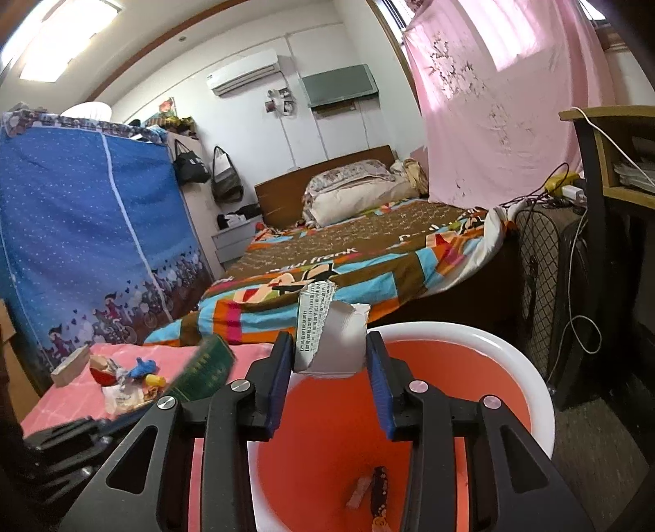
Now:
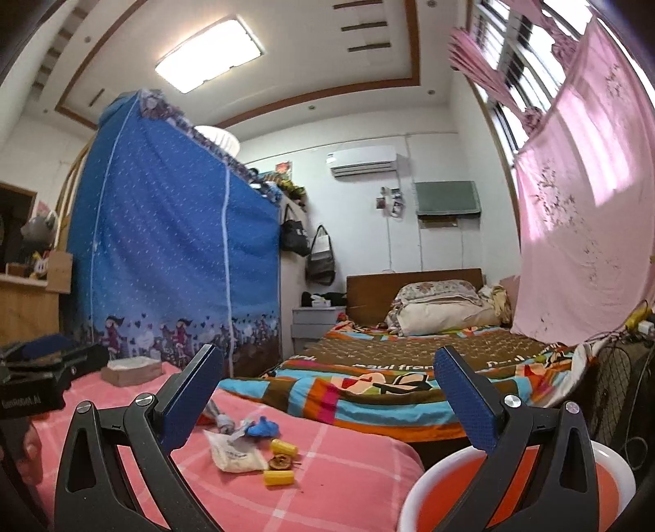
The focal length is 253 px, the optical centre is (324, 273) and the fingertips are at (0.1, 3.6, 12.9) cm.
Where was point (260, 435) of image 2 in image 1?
[140, 375]
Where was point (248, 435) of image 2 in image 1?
[132, 378]
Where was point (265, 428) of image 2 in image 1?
[142, 368]
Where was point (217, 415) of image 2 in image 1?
[116, 370]
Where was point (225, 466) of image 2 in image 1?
[115, 410]
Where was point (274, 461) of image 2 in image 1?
[148, 394]
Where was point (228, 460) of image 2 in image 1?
[117, 405]
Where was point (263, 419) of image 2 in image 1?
[139, 360]
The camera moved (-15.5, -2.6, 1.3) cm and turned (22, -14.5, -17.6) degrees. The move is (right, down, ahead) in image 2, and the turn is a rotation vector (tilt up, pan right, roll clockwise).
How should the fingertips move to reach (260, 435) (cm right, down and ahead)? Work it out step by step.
In image 1: (140, 375)
Lens distortion: too large to triangulate
Depth by eye ≈ 24.0 cm
Right of the camera ≈ -7.3 cm
Down from the camera ≈ 18.7 cm
Offset = (right, down, depth) - fingertips = (-7.3, 18.7, 24.0) - (0.1, 3.6, 12.9) = (-7.4, 15.1, 11.1) cm
Between the fingers? no
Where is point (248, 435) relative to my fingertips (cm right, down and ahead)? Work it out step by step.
In image 1: (132, 378)
Lens distortion: too large to triangulate
Depth by eye ≈ 23.4 cm
Right of the camera ≈ -8.6 cm
Down from the camera ≈ 18.4 cm
Offset = (right, down, depth) - fingertips = (-8.6, 18.4, 23.4) - (0.1, 3.6, 12.9) = (-8.7, 14.8, 10.5) cm
Between the fingers? no
